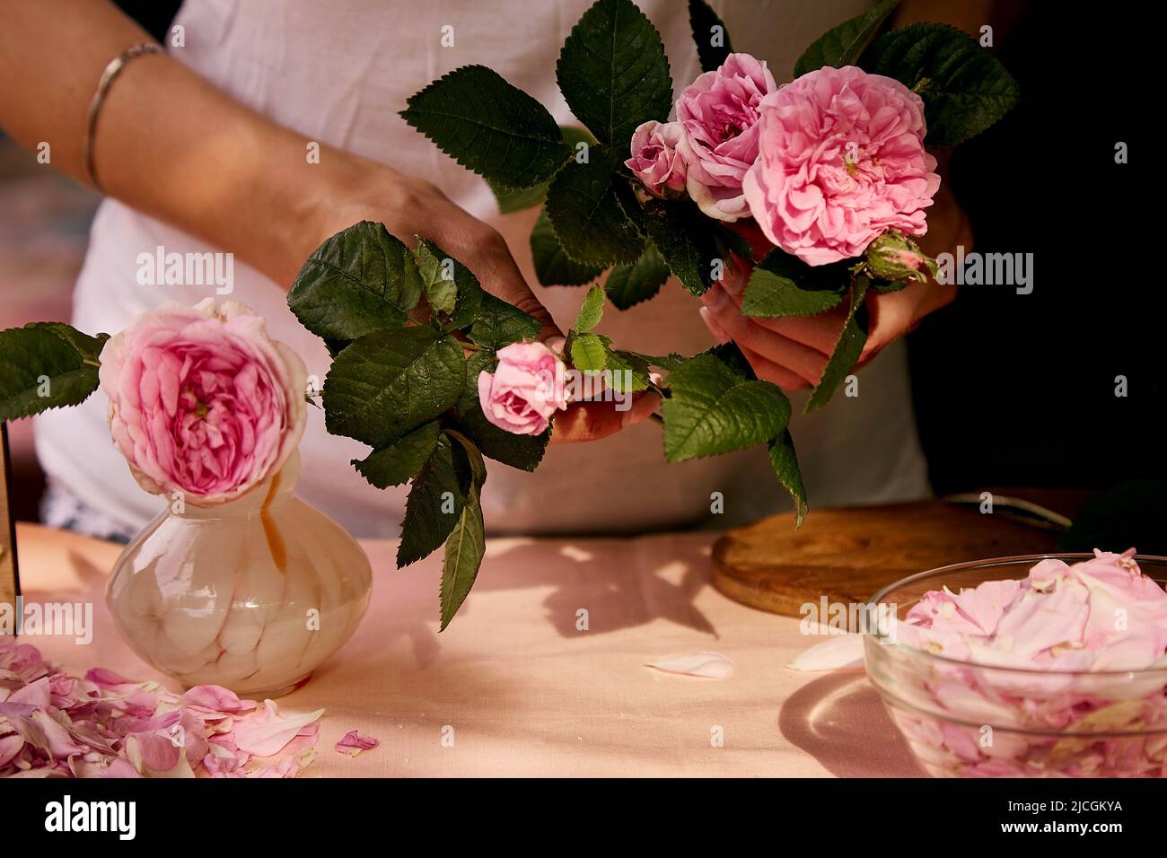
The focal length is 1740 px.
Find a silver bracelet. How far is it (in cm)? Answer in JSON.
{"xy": [100, 100], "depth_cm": 86.6}
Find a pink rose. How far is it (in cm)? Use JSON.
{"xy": [203, 400], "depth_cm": 61.6}
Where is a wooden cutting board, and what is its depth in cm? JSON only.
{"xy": [858, 552], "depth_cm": 84.6}
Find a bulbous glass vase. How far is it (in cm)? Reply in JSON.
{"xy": [241, 590], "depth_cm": 67.5}
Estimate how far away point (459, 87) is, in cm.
65.5
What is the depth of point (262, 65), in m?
0.915
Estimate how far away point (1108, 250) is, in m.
1.004
